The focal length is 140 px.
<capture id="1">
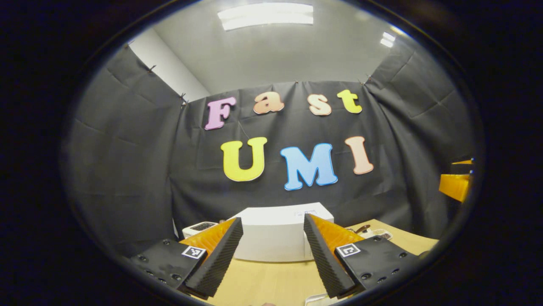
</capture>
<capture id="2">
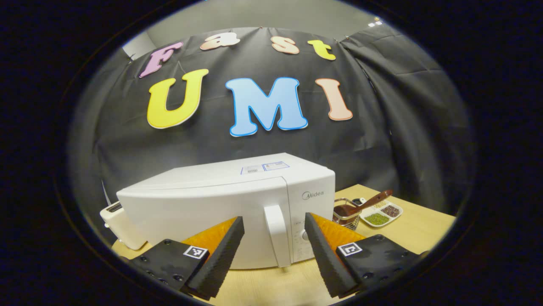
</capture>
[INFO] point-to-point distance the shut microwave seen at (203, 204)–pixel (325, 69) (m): 0.96
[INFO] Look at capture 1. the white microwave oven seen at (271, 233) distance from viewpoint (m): 0.44
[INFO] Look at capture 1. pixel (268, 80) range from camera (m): 2.23
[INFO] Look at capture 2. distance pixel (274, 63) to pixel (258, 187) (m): 0.72
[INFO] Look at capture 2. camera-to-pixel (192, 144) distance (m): 0.50
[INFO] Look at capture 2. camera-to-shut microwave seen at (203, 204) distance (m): 0.15
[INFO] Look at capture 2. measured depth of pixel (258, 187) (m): 0.17
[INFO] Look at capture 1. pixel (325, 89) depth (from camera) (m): 1.06
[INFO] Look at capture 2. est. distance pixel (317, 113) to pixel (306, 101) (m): 0.08
